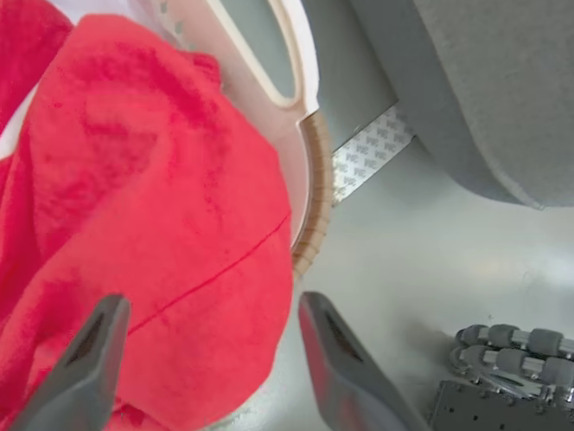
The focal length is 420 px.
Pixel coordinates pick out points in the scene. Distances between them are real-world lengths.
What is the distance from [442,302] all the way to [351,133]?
0.214 m

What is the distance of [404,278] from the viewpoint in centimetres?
47.7

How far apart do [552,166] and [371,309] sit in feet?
0.655

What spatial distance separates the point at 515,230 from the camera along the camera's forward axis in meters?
0.580

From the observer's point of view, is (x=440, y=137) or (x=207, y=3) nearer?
(x=207, y=3)

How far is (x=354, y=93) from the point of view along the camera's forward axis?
1.446 ft

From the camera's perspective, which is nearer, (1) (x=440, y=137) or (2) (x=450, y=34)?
(2) (x=450, y=34)

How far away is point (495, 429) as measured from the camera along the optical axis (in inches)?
14.98

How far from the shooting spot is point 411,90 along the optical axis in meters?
0.349

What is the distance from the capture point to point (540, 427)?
1.172 feet

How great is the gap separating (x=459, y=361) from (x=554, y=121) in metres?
0.249

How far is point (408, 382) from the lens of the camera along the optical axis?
455 mm

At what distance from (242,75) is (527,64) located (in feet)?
0.594

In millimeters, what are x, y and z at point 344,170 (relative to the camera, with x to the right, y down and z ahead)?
(54, -43, 443)

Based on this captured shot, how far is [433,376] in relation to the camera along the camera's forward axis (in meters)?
0.474

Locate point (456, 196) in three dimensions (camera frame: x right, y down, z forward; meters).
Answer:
(0.191, -0.020, 0.531)

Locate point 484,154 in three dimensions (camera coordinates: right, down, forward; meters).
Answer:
(0.139, -0.042, 0.339)

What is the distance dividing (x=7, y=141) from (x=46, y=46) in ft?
0.187

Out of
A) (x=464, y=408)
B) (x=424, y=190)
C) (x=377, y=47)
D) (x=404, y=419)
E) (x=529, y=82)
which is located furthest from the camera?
(x=424, y=190)

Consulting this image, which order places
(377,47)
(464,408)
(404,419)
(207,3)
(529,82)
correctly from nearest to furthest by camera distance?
(404,419)
(207,3)
(529,82)
(377,47)
(464,408)

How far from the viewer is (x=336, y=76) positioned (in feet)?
1.395

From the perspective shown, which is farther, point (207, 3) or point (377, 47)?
point (377, 47)

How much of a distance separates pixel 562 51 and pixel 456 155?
9.6 centimetres
